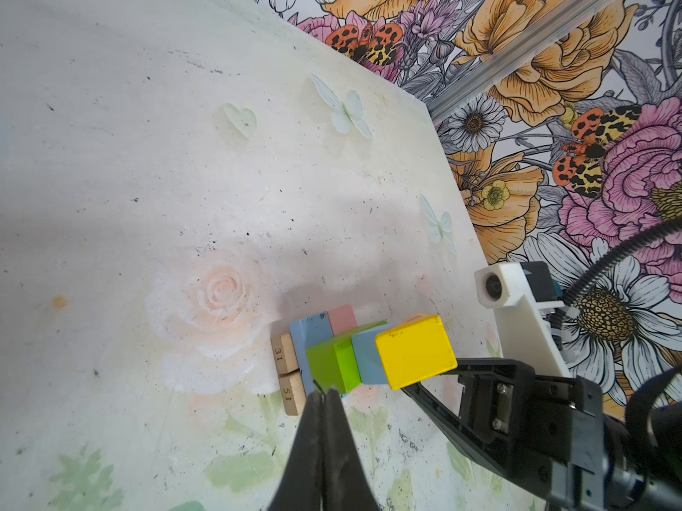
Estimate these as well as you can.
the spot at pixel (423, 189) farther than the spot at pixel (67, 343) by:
0.367 metres
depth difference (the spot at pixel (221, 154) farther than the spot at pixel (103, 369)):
0.090 metres
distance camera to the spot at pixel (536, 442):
0.183 metres
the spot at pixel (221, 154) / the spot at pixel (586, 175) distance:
0.673 metres
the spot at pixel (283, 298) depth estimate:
0.237 metres
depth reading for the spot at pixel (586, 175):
0.579 metres
